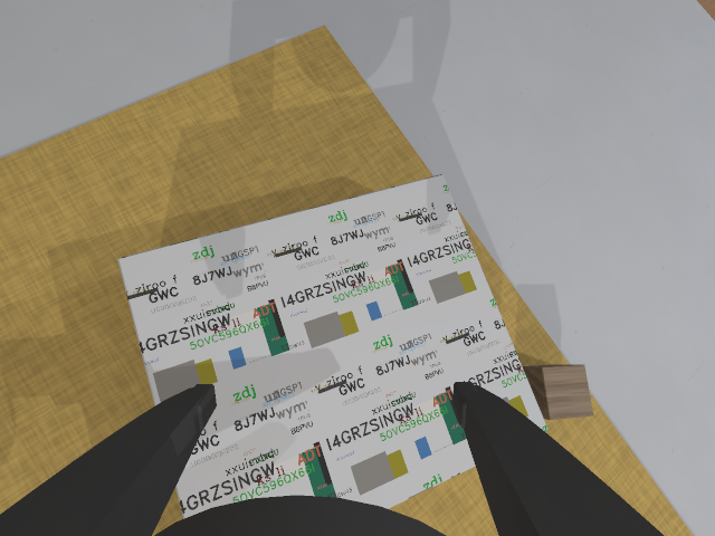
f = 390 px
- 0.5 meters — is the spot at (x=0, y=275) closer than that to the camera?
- Yes
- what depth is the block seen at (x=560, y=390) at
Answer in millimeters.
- Looks like 237 millimeters.
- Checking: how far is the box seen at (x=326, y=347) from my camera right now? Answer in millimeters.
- 191 millimeters.
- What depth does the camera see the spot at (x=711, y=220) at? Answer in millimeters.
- It's about 334 millimeters away.
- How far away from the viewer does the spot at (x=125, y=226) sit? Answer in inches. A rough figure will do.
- Its depth is about 9 inches.
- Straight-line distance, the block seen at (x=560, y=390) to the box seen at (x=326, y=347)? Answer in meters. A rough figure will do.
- About 0.15 meters apart.
